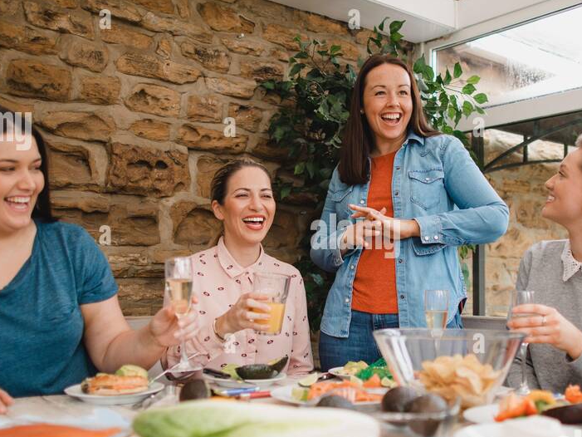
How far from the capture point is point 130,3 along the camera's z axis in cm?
364

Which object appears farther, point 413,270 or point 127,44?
point 127,44

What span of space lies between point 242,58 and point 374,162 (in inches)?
53.7

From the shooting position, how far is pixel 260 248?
3124mm

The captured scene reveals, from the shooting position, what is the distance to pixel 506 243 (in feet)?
14.0

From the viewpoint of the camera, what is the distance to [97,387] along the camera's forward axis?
1549 mm

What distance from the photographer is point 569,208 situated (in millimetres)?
2302

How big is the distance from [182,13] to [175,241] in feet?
4.15

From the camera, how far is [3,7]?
130 inches

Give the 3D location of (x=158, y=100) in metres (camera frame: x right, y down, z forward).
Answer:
(-0.71, -0.63, 3.68)

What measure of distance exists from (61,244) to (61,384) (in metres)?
0.42

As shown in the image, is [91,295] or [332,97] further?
[332,97]

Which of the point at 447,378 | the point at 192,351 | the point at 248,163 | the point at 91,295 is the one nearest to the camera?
the point at 447,378

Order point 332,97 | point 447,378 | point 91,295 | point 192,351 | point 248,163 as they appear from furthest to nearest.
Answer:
point 332,97 > point 248,163 > point 192,351 > point 91,295 > point 447,378

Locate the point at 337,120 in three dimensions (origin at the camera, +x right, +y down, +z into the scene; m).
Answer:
(0.27, -0.55, 3.76)

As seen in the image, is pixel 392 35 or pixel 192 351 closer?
pixel 192 351

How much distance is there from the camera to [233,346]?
102 inches

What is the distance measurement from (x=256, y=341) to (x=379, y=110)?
44.4 inches

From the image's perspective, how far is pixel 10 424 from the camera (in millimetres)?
1203

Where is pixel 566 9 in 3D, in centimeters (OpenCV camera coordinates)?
(167, -126, 393)

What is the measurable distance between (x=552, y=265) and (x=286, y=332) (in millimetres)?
1101

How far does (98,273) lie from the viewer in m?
2.11

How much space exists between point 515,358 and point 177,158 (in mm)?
2237
